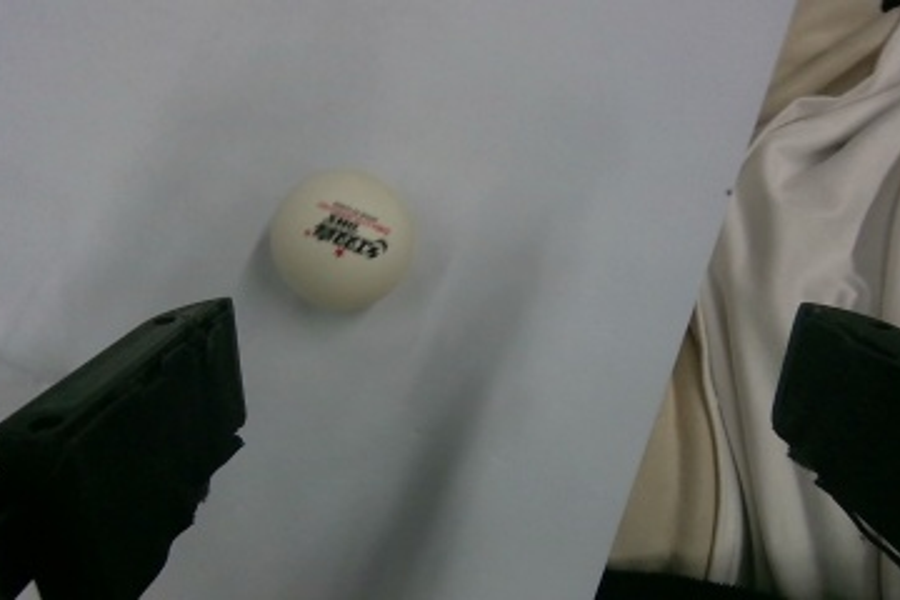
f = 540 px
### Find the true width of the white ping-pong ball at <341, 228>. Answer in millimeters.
37

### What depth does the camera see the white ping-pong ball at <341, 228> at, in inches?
5.5

